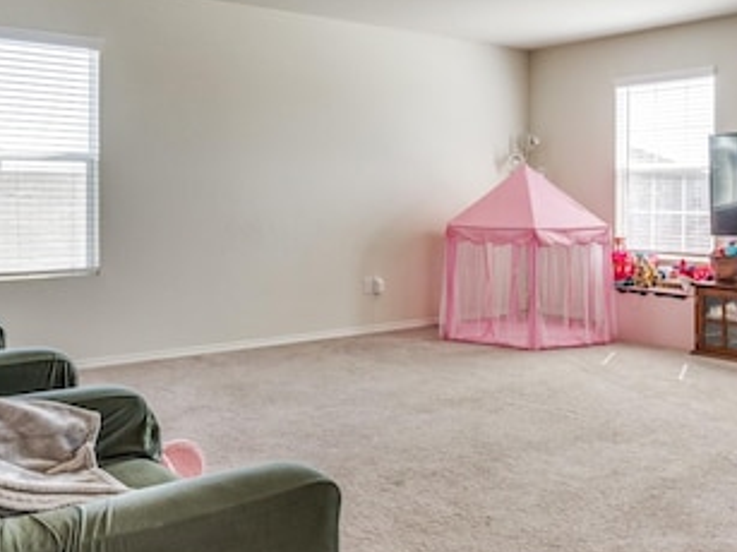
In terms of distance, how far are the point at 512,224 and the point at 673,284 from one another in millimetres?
1290

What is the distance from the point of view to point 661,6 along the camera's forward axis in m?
5.48

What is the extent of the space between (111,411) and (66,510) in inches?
34.0

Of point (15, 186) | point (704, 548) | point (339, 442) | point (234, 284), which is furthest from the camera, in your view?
point (234, 284)

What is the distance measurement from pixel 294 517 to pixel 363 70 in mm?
5309

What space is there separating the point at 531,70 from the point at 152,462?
6.06m

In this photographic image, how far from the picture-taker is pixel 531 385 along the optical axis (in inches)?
188

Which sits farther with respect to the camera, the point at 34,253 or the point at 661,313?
the point at 661,313

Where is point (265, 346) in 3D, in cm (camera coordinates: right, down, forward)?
(-73, 49, 584)

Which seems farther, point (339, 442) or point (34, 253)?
point (34, 253)

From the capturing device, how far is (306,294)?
609cm

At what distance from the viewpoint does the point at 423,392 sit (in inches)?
181

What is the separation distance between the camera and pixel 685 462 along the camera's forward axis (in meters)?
3.42

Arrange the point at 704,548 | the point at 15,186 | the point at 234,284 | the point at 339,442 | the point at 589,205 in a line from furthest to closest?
the point at 589,205, the point at 234,284, the point at 15,186, the point at 339,442, the point at 704,548

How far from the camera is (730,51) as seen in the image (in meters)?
5.78

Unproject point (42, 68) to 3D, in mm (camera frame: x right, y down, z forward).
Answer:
(-1974, -1264, 4883)

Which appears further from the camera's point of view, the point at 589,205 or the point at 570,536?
the point at 589,205

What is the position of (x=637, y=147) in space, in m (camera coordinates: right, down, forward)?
(2.22, -1.06, 6.53)

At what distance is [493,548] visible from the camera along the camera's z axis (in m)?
2.62

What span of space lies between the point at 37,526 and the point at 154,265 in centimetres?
428

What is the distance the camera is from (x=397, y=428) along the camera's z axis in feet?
12.9

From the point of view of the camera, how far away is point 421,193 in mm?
6685

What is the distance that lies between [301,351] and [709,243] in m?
3.21
